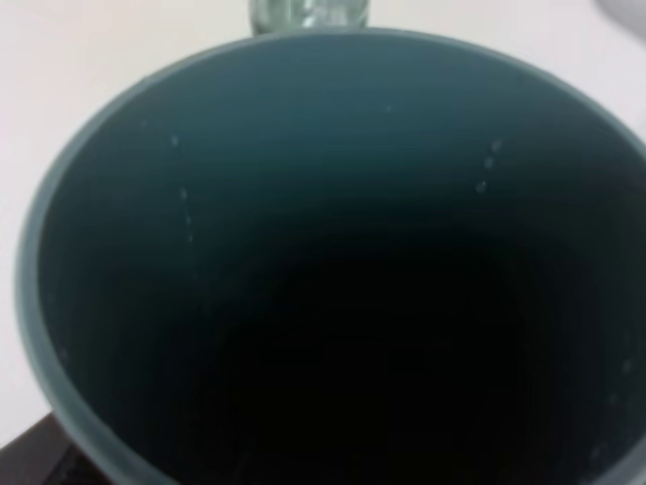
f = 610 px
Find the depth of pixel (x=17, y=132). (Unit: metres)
about 0.344 metres
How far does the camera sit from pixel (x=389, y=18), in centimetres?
about 43.4 centimetres
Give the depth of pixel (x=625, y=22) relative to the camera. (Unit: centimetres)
about 43.4 centimetres
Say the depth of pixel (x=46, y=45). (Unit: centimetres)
about 39.5 centimetres
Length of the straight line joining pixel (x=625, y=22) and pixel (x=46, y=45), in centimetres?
about 39.4 centimetres
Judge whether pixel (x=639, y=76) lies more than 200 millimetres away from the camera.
yes
